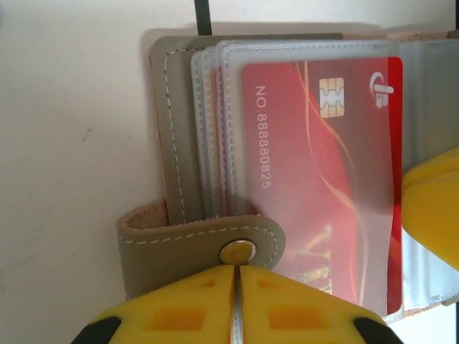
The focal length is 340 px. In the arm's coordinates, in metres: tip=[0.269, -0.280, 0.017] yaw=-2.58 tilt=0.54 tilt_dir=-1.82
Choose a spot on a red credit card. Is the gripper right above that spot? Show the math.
Red credit card: at (323, 120)
Where the gripper would land: (226, 268)
Gap right in the picture ≈ 0.025 m
Gap up in the picture ≈ 0.045 m
Picture right, in the arm's axes = (cos(yaw), sin(yaw)) = (cos(-2.58), sin(-2.58)) = (-0.846, -0.533)
Picture up, in the arm's axes = (-sin(yaw), cos(yaw)) = (0.533, -0.846)
Move = gap right × picture right + gap up × picture up = 0.025 × (-0.846, -0.533) + 0.045 × (0.533, -0.846) = (0.003, -0.051) m
Target = tip + move = (0.269, -0.280) + (0.003, -0.051) = (0.272, -0.331) m
Distance to move = √(0.003² + (-0.051)²) = 0.051 m
Lined up (within 0.02 m)? 0.051 ≥ 0.02, so no
